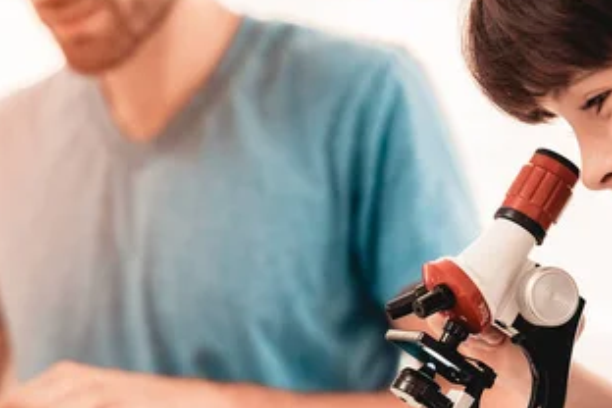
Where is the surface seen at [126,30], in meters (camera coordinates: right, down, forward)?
(-0.25, -0.24, 1.91)

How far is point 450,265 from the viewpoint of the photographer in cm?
94

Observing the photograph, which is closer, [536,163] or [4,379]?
[536,163]

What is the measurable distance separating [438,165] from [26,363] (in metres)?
0.64

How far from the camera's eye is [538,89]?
3.45 ft

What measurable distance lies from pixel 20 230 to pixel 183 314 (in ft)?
0.94

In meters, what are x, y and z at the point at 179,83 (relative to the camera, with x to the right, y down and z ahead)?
(-0.17, -0.17, 1.88)

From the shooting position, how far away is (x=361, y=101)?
1.86 m

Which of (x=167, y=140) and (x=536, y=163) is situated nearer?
(x=536, y=163)

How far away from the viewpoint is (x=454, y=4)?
1969 mm

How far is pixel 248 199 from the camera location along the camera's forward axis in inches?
72.8

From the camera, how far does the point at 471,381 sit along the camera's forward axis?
93 cm

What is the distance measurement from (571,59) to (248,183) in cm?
90

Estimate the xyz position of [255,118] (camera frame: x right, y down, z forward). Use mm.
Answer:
(-69, -117, 1866)

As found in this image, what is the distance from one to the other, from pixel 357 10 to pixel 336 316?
0.45 meters

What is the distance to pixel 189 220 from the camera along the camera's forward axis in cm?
186

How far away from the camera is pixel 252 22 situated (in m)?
1.91

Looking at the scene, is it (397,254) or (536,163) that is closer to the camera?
(536,163)

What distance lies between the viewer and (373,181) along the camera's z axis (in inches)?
72.2

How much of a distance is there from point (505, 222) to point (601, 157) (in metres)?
0.12

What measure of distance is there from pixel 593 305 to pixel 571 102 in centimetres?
88
